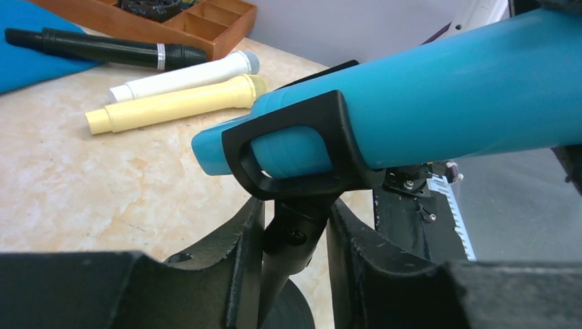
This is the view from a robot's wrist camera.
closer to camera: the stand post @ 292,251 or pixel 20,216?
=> The stand post @ 292,251 is closest.
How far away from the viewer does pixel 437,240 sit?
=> It's about 35.9cm away.
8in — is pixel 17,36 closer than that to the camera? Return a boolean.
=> false
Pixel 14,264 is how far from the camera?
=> Looks like 3.3cm.
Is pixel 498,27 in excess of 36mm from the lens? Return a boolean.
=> true
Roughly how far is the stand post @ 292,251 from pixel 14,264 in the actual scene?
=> ~9.8cm
